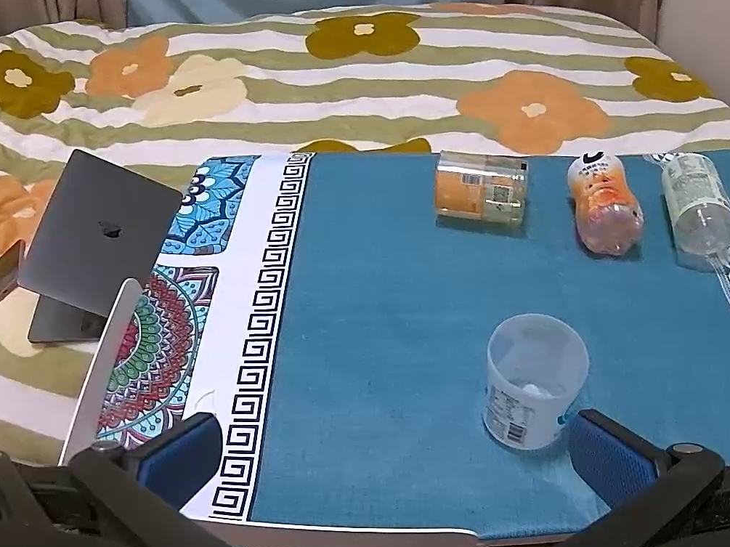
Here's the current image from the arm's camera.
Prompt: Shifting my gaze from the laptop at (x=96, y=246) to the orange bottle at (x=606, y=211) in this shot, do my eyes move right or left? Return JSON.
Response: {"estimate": "right"}

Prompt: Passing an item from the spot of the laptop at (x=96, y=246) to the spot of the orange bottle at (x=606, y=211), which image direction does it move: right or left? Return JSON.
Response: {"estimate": "right"}

